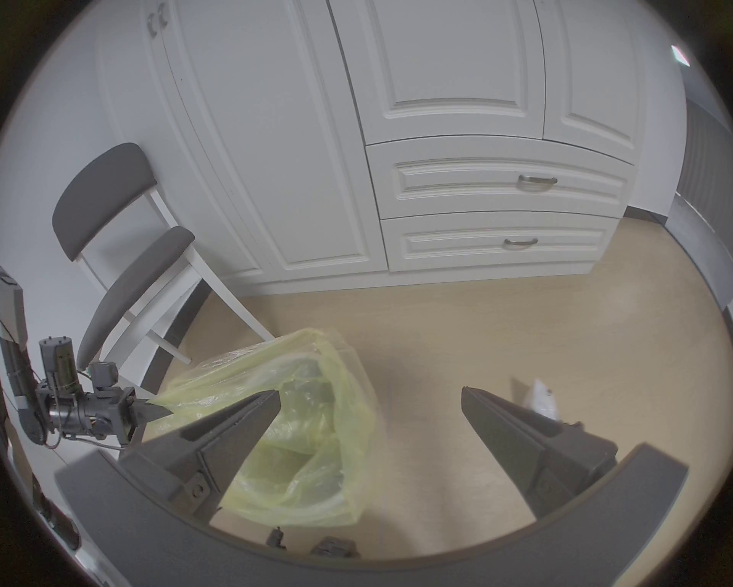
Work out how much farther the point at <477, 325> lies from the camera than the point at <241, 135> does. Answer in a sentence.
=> The offset in depth of the point at <477, 325> relative to the point at <241, 135> is 0.19 meters.
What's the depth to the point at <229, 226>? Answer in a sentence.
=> The camera is separated from the point at <229, 226> by 0.53 meters.
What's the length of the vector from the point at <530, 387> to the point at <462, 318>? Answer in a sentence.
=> As the crow flies, the point at <530, 387> to the point at <462, 318> is 0.26 meters.
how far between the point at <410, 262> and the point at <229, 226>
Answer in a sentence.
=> The actual distance between the point at <410, 262> and the point at <229, 226> is close to 0.58 meters.
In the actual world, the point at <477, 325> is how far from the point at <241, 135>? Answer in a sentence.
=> The point at <241, 135> lies at a distance from the point at <477, 325> of about 0.78 meters.
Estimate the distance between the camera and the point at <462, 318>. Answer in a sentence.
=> The photo places the point at <462, 318> at a depth of 0.54 meters.
